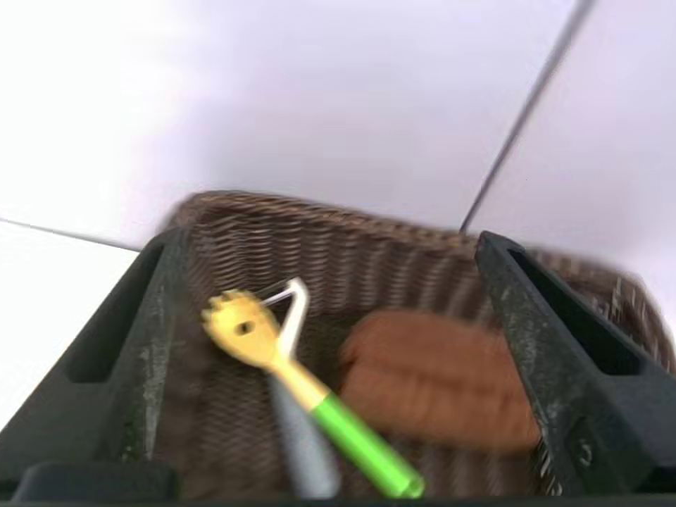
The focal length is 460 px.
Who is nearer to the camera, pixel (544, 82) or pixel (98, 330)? pixel (98, 330)
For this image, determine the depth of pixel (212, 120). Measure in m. 0.254 m
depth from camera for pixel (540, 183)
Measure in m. 0.252 m
